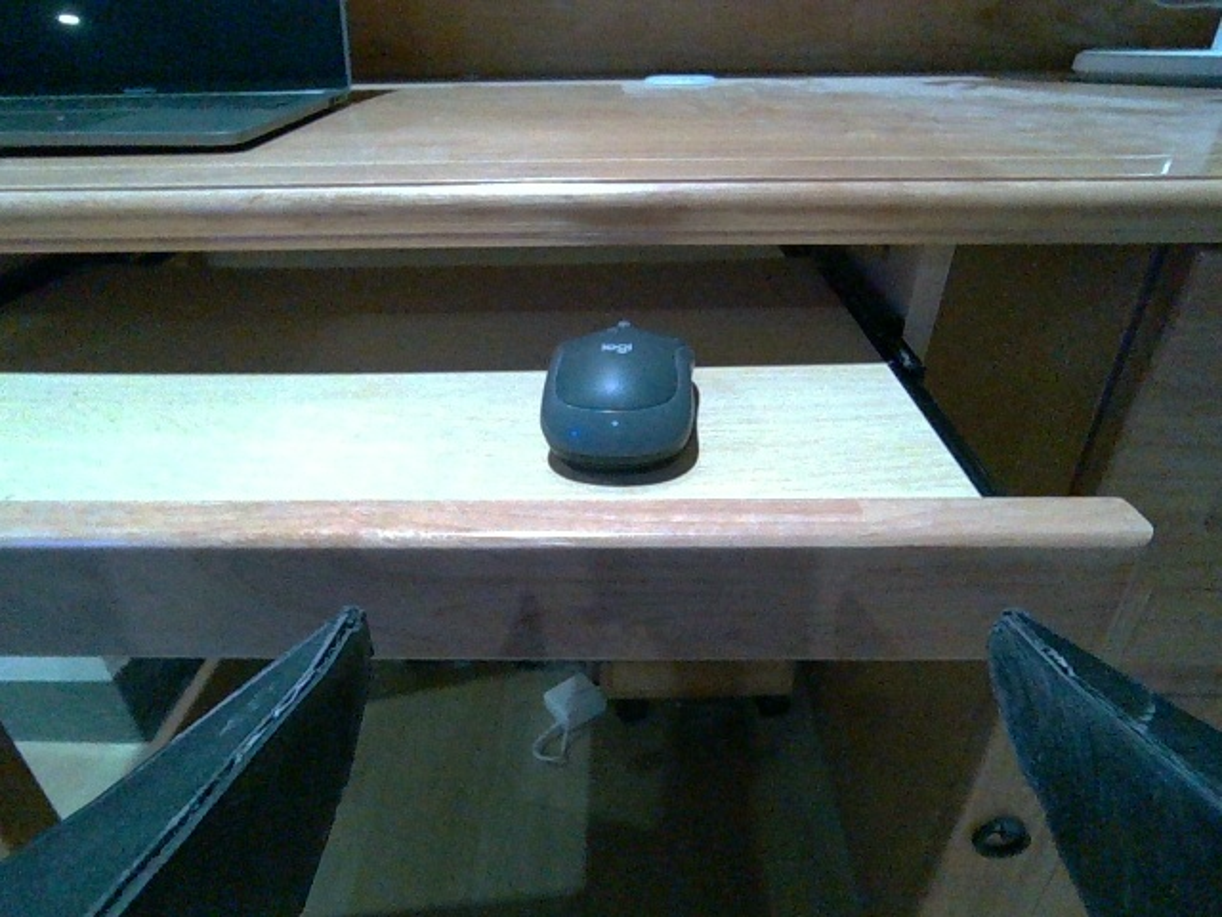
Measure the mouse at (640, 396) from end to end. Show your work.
True size: about 5.4 cm
Opposite edges: (543, 396), (694, 396)
Size in the image = 694 - 543 = 151 px
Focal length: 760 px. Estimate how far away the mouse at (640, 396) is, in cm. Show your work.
Depth = focal length * true size / size in the image = 760 * 5.4 / 151 = 27.2 cm
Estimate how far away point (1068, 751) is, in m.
0.086
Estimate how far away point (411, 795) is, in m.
0.954
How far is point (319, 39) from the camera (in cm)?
55.2
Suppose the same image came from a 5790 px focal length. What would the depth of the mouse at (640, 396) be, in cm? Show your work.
Depth = focal length * true size / size in the image = 5790 * 5.4 / 151 = 207.1 cm
